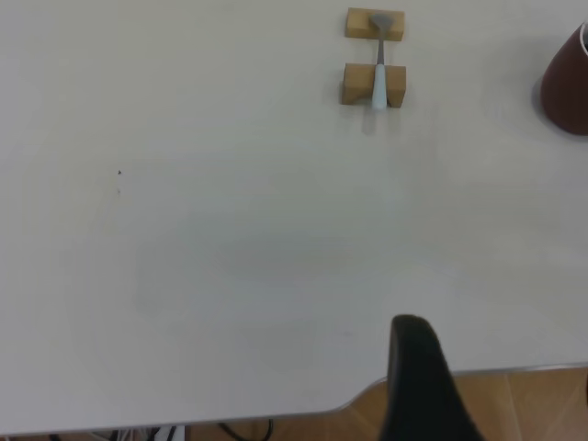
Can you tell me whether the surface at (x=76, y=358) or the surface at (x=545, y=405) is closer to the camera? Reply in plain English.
Looks like the surface at (x=76, y=358).
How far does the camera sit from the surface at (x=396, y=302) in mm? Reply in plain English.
The depth is 490 millimetres.
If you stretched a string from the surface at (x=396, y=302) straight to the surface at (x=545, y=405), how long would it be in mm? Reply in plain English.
Roughly 839 millimetres in a straight line.
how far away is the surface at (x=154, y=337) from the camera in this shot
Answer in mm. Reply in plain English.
It's about 475 millimetres away.
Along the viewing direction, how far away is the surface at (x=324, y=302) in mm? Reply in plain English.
I'd estimate 490 millimetres.
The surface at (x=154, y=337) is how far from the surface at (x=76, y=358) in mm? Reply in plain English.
64 millimetres or so.
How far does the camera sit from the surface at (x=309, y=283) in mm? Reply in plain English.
The camera is 497 millimetres from the surface at (x=309, y=283).
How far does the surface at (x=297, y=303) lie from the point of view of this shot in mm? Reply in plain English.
The surface at (x=297, y=303) sits about 489 millimetres away.
